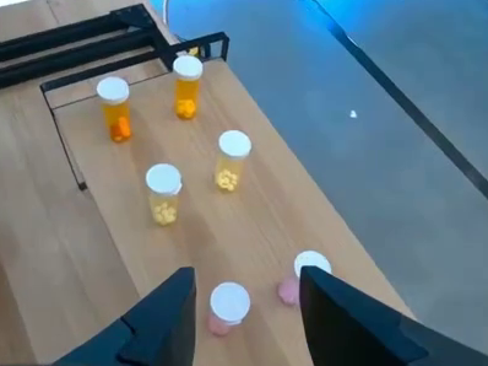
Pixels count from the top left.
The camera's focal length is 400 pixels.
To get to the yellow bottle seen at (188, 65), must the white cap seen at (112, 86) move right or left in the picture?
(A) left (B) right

(B)

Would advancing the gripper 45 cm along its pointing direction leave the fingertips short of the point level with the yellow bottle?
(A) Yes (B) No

(B)

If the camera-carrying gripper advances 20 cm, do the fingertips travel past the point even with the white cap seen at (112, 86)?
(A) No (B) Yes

(A)

